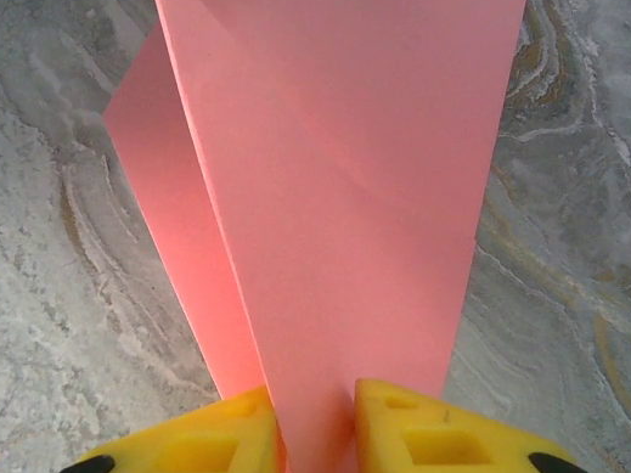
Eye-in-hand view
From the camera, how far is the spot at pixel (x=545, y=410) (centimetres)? 11.0 centimetres.
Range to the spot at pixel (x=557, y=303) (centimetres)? 11.7 centimetres.
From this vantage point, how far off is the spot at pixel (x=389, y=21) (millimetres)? 118 millimetres.
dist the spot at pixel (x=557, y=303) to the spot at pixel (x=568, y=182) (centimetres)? 3.3 centimetres.
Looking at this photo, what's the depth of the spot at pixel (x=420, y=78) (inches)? 4.7 inches.
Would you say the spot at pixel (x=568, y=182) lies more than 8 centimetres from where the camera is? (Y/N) Y.
